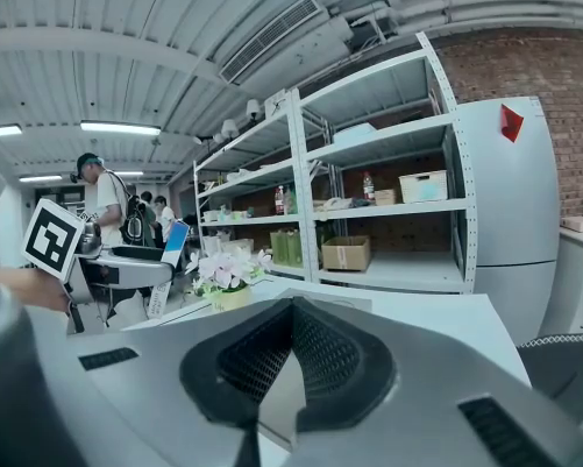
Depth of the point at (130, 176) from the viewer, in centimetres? 418.5 centimetres
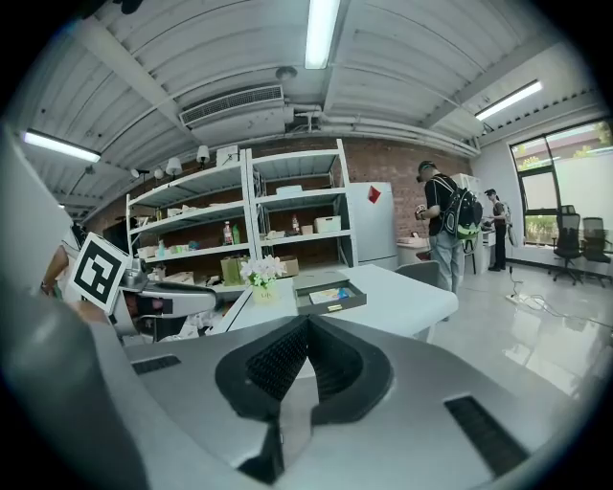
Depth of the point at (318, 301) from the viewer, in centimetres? 47.6 centimetres
